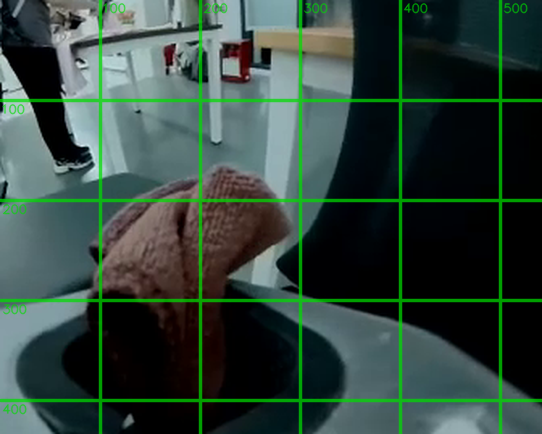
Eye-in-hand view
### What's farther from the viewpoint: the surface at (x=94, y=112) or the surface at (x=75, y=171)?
The surface at (x=94, y=112)

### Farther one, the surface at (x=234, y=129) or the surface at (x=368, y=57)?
The surface at (x=234, y=129)

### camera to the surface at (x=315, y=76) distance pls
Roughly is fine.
Around 12 inches

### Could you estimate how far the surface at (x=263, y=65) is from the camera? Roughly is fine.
Around 120 inches

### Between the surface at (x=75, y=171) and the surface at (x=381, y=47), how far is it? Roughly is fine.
Around 64 inches

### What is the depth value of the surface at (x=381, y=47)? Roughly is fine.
Around 7 inches

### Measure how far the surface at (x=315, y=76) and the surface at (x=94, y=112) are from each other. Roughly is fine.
Around 101 inches

